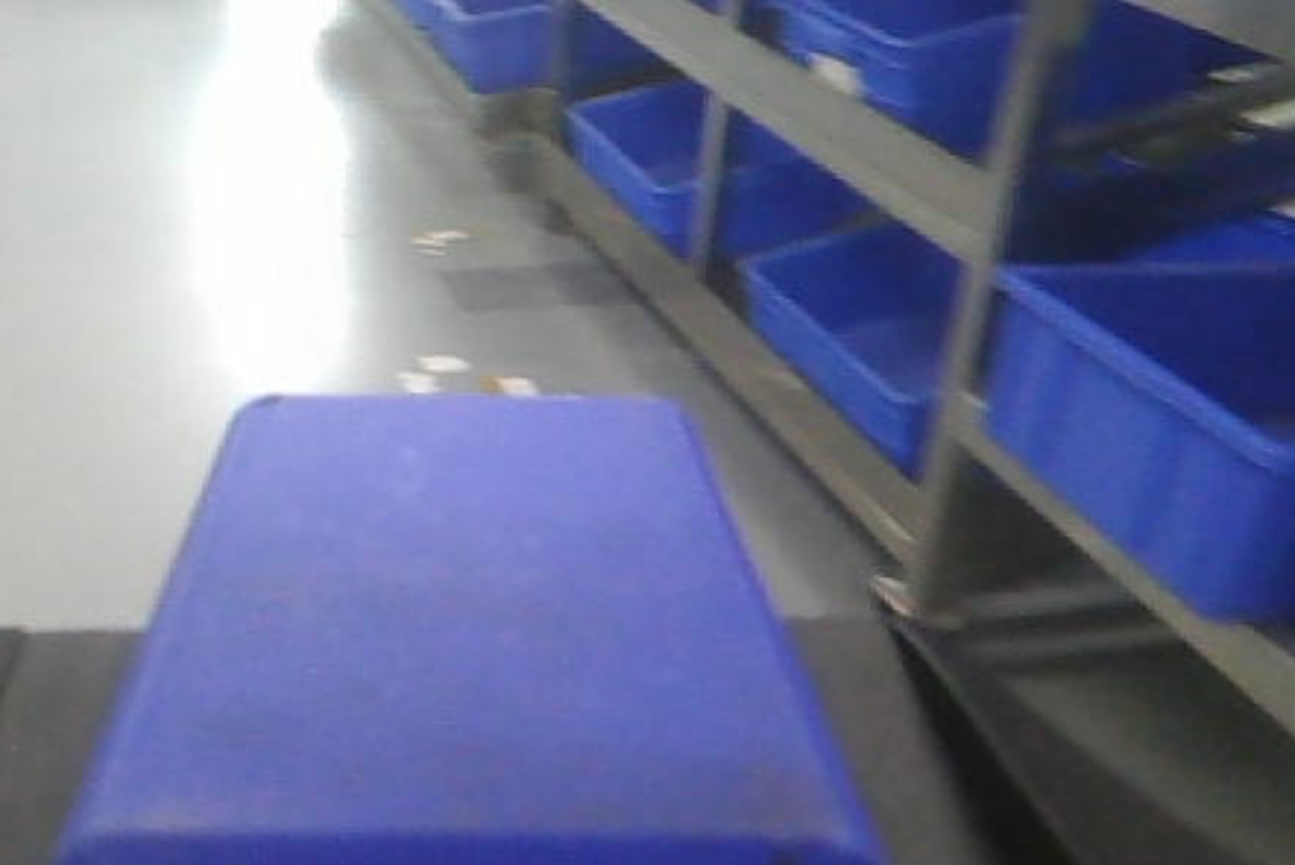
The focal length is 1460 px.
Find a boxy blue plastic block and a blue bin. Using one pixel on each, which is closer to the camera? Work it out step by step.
Boxy blue plastic block: at (467, 787), depth ~ 7.9 cm
Blue bin: at (851, 303), depth ~ 201.8 cm
Compare the depths: 7.9 < 201.8
Closer to the camera: boxy blue plastic block
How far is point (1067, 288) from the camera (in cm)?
136.2
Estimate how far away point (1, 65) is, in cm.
359.2
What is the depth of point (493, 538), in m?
0.102
